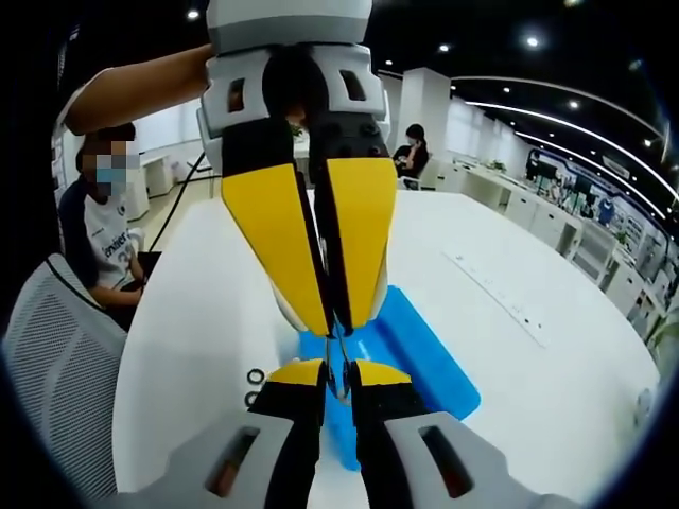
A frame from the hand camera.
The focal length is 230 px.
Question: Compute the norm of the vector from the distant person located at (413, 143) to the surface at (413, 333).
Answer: They're about 235.0 cm apart.

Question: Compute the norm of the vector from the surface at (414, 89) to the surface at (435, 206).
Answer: They're about 402.8 cm apart.

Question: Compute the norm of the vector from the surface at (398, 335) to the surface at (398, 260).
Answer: They're about 18.7 cm apart.

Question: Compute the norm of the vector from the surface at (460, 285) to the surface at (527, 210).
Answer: They're about 234.7 cm apart.

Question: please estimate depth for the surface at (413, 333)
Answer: It's roughly 21.9 cm from the lens.

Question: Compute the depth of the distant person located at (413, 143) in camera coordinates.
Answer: It's 206.0 cm away.

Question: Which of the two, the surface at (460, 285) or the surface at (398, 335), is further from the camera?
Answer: the surface at (460, 285)

